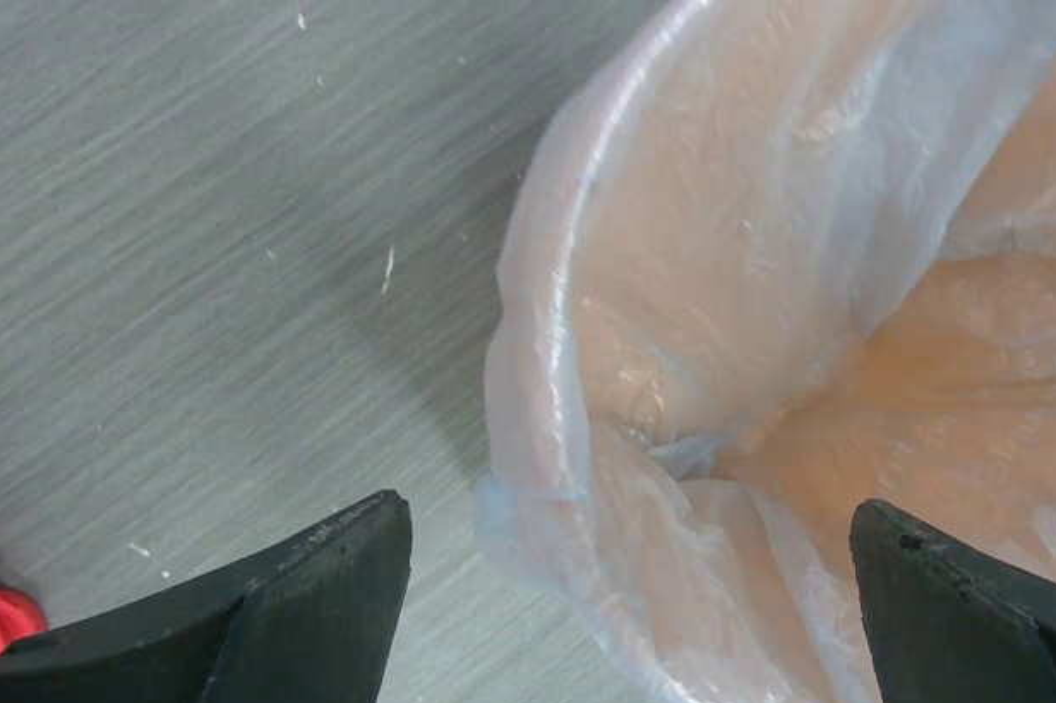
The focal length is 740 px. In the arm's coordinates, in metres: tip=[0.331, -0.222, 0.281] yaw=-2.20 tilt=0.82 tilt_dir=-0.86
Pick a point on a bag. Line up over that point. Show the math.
Bag: at (856, 292)
Where the gripper would land: (523, 409)
Error right in the image ≈ 0.154 m
Error up in the image ≈ 0.060 m
Image right, in the arm's axes = (cos(yaw), sin(yaw)) = (cos(-2.20), sin(-2.20)) = (-0.589, -0.808)
Image up, in the arm's axes = (-sin(yaw), cos(yaw)) = (0.808, -0.589)
Move = error right * image right + error up * image up = 0.154 * (-0.589, -0.808) + 0.060 * (0.808, -0.589) = (-0.042, -0.160) m
Target = tip + move = (0.331, -0.222) + (-0.042, -0.160) = (0.289, -0.382) m
Length of the move = sqrt((-0.042)^2 + (-0.160)^2) = 0.165 m
Lined up before the move (within 0.02 m)? 0.165 >= 0.02, so no
